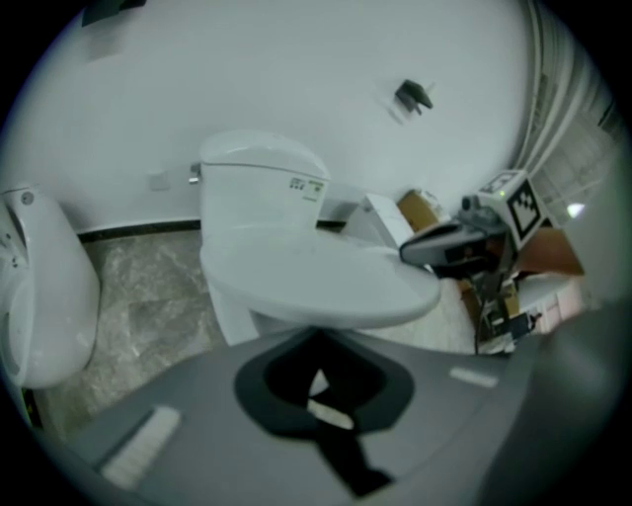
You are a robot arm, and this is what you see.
Depth to the tank at (262,183), please. In centimetres, please.
=> 36.0
Pixel (381,224) is less than 60 centimeters from camera, true? True or false?
=> false
Quick one: depth of pixel (183,236)? In centimetres, please.
=> 67.4
Which of pixel (437,247) or pixel (303,192) is the shorter distance from the camera?
=> pixel (437,247)
Let me know whether pixel (292,148) is farther from the camera than 20 centimeters. True or false?
=> true
Give the depth of pixel (276,139) relative to the camera. In centimetres, please.
=> 33.0
